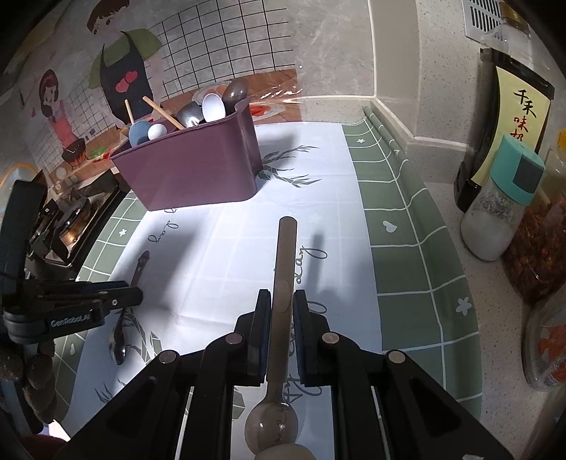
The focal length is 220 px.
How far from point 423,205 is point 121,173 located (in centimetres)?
35.7

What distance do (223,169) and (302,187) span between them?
3.72 inches

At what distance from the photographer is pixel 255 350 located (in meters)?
0.071

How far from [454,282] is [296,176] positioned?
21.5 centimetres

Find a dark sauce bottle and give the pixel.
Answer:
(509, 120)

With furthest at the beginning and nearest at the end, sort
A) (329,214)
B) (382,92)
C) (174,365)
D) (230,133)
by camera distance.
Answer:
(382,92)
(329,214)
(230,133)
(174,365)

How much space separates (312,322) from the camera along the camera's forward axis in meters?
0.087

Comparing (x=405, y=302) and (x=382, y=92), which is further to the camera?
(x=382, y=92)

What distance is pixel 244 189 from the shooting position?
0.242m

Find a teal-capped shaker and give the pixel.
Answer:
(502, 202)

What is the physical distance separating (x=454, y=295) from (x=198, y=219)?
0.271 m

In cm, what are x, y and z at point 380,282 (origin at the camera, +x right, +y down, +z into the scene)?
(7.9, 3.4, 16.1)

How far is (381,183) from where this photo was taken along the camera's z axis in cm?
23.5

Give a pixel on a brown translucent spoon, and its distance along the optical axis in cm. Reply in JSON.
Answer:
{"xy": [283, 283], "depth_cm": 11.7}

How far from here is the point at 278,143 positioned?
34.1 centimetres

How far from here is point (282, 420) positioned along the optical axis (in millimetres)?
87

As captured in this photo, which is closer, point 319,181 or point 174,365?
point 174,365

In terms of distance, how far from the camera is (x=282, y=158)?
0.997 ft

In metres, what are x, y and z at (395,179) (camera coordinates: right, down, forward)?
(0.137, -0.074, 0.232)

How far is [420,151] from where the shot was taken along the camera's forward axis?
20.4 cm
